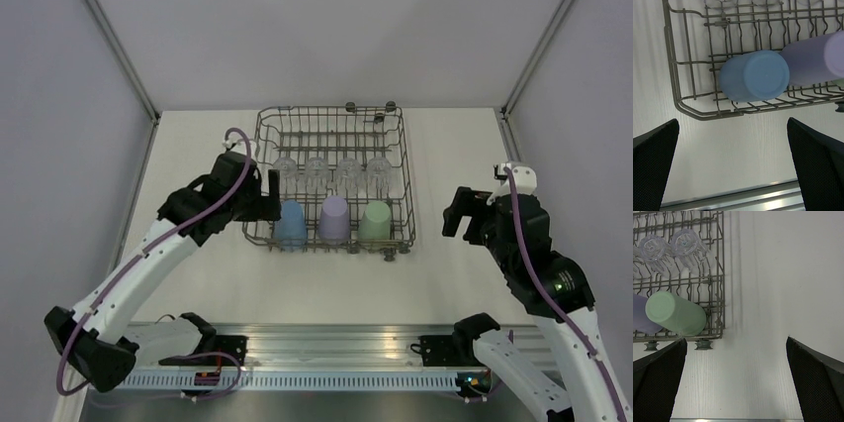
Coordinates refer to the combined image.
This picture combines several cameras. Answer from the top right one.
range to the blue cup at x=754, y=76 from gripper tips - 8.5 centimeters
